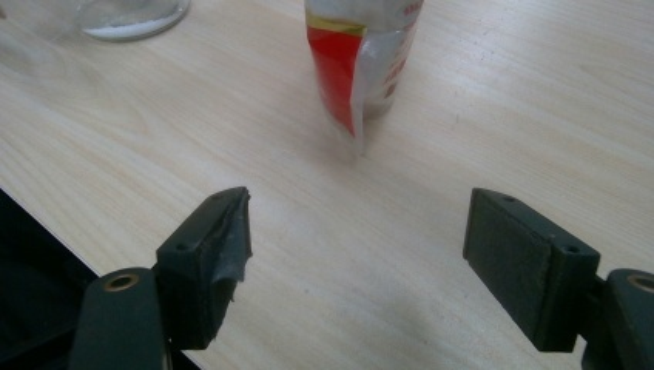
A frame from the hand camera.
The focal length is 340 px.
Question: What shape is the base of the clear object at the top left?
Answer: Its base is round.

Question: Please report the distance between the lens and the spot located at 363,53. (Unit: inches) Format: JSON
Answer: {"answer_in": 5.0}

Question: Depth-wise, which is further back, the point at 102,154 or the point at 574,17? Format: JSON
Answer: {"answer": "point at 574,17"}

Question: In terms of depth, which comes first from the camera: the point at 124,232 or the point at 161,289? Format: JSON
Answer: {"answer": "point at 161,289"}

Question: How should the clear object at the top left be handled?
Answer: Gently, in case it's breakable

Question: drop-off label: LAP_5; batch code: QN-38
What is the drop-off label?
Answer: LAP_5

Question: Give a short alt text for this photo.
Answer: Open gripper above a wooden table

